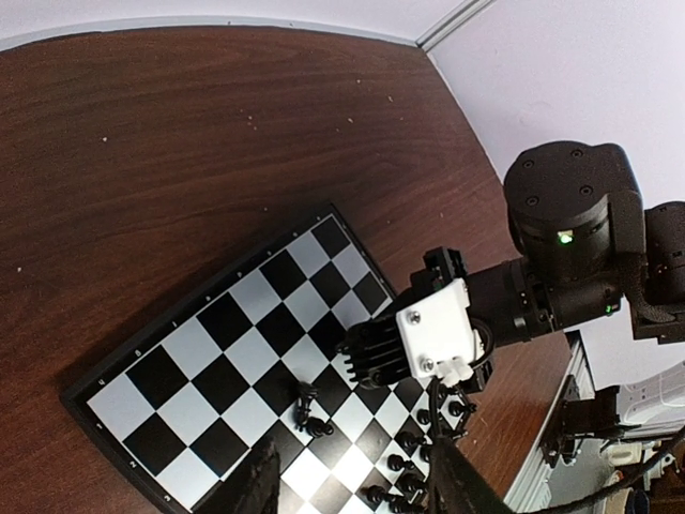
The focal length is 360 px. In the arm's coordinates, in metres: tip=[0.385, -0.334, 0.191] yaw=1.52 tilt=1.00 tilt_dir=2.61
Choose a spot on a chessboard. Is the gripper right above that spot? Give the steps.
Chessboard: at (177, 406)
Spot straight below the gripper: (212, 425)
Offset right in the picture ≈ -0.026 m
Offset up in the picture ≈ 0.010 m
Picture right, in the arm's axes = (cos(yaw), sin(yaw)) = (cos(1.52), sin(1.52)) = (0.051, 0.999)
Picture up, in the arm's axes = (-sin(yaw), cos(yaw)) = (-0.999, 0.051)
Move = offset right * picture right + offset up * picture up = -0.026 * (0.051, 0.999) + 0.010 * (-0.999, 0.051) = (-0.011, -0.025) m
Goal = tip + move = (0.385, -0.334) + (-0.011, -0.025) = (0.374, -0.359) m
Distance to move = sqrt((-0.011)^2 + (-0.025)^2) = 0.027 m
Lined up (within 0.02 m)? 0.027 >= 0.02, so no
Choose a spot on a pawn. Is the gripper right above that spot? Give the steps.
Pawn: at (396, 463)
Spot straight below the gripper: (212, 425)
Offset right in the picture ≈ 0.162 m
Offset up in the picture ≈ -0.032 m
Picture right, in the arm's axes = (cos(yaw), sin(yaw)) = (cos(1.52), sin(1.52)) = (0.051, 0.999)
Picture up, in the arm's axes = (-sin(yaw), cos(yaw)) = (-0.999, 0.051)
Move = offset right * picture right + offset up * picture up = 0.162 * (0.051, 0.999) + (-0.032) * (-0.999, 0.051) = (0.040, 0.160) m
Goal = tip + move = (0.385, -0.334) + (0.040, 0.160) = (0.425, -0.174) m
Distance to move = sqrt(0.040^2 + 0.160^2) = 0.165 m
Lined up (within 0.02 m)? 0.165 >= 0.02, so no
